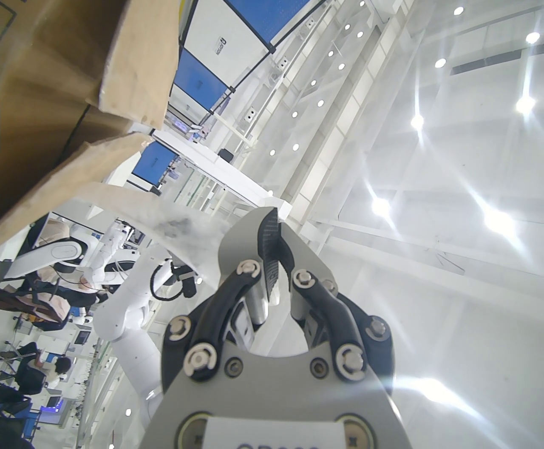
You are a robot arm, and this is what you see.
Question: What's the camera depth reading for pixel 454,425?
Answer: Around 10.2 feet.

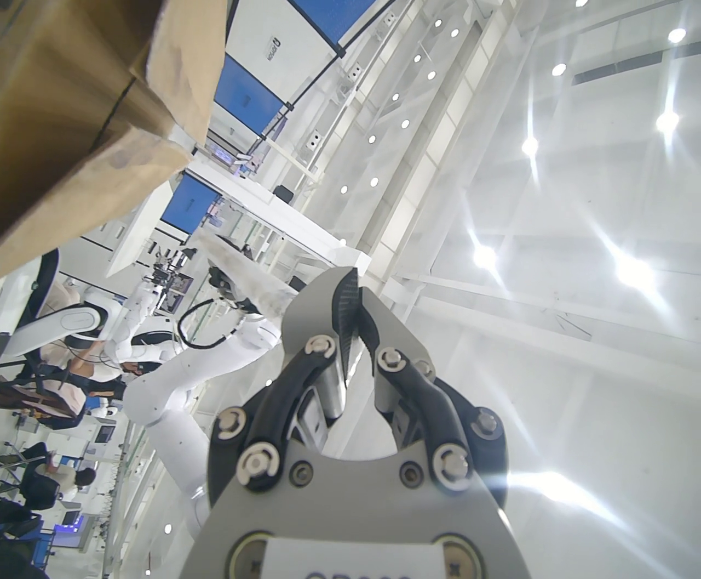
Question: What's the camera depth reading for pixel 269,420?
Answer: Around 0.2 feet.

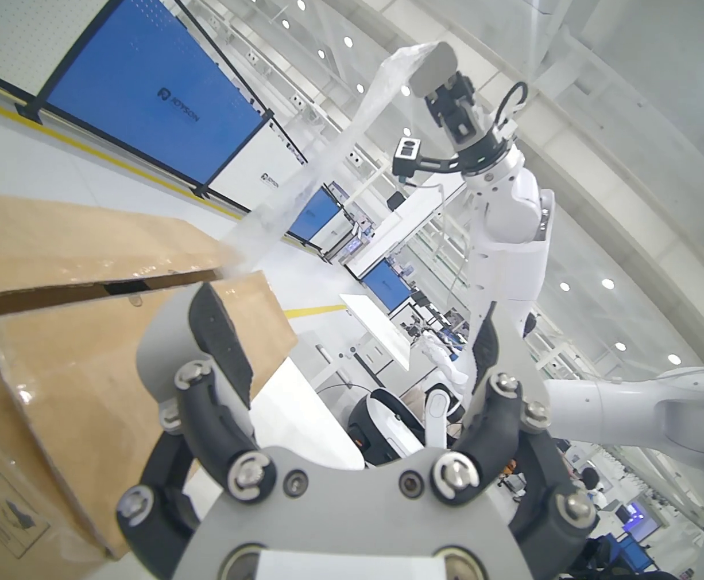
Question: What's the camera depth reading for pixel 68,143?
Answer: Around 5.4 feet.

